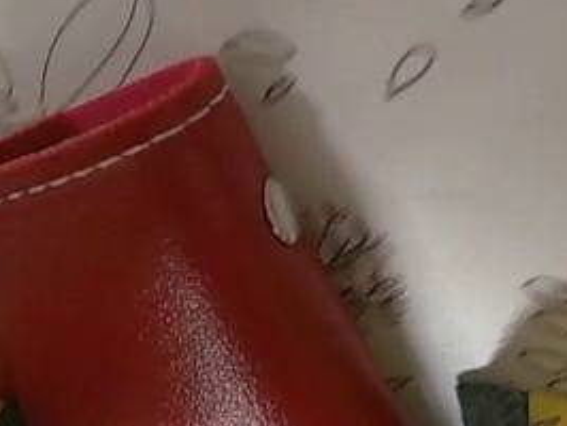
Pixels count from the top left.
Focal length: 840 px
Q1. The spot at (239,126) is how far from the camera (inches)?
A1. 3.2 inches

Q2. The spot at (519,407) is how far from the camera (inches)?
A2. 3.4 inches

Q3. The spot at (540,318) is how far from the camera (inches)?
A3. 3.5 inches

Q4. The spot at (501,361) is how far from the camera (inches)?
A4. 3.6 inches

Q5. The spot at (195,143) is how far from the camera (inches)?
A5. 3.0 inches

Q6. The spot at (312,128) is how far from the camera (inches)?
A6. 3.2 inches

